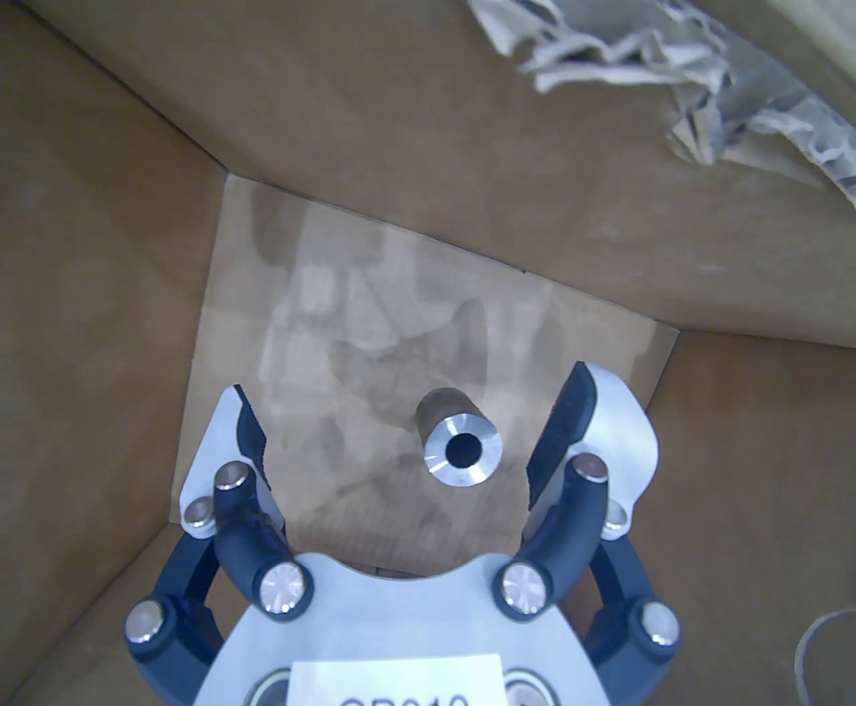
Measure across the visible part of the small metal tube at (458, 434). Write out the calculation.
Actual size ≈ 3.6 cm
Opposite edges: (426, 465), (481, 413)
Size in the image = √((481 − 426)² + (465 − 413)²) = 76 px
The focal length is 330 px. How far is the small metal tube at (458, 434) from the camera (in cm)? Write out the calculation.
Distance = focal length × actual size / size in the image = 330 × 3.6 / 76 = 15.6 cm
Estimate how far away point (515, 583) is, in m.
0.055
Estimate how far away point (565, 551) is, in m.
0.062
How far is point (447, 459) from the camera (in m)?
0.158
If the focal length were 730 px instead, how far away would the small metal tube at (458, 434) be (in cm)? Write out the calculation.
Distance = focal length × actual size / size in the image = 730 × 3.6 / 76 = 34.6 cm
